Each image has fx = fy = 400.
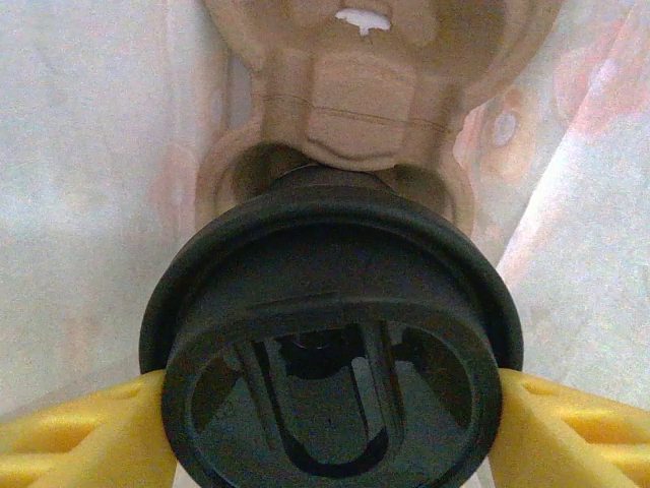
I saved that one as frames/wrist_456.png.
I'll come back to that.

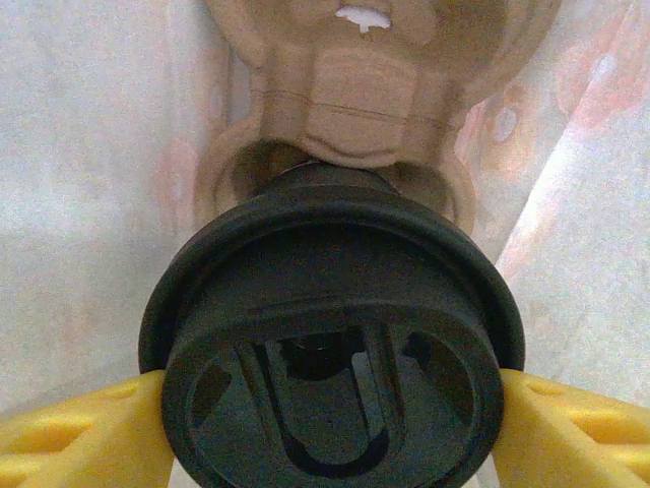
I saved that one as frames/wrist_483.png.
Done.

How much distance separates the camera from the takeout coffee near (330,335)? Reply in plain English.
Estimated at 7.8 cm.

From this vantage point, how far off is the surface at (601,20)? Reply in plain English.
The camera is 16.2 cm from the surface at (601,20).

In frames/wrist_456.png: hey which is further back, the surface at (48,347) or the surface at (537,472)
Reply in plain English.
I'd go with the surface at (48,347).

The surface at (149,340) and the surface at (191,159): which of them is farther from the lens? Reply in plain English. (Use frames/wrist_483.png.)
The surface at (191,159) is farther.

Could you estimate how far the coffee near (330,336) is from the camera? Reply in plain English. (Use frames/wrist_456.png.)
Looks like 7.8 cm.

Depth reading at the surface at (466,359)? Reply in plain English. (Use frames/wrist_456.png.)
That's 7.5 cm.

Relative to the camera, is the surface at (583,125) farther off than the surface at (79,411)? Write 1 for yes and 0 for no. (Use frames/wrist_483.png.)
1

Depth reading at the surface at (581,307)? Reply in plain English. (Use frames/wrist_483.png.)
23.1 cm from the camera.

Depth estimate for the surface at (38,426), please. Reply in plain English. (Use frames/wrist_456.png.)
Depth: 6.8 cm.

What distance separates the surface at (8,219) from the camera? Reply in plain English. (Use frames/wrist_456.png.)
18.4 cm from the camera.

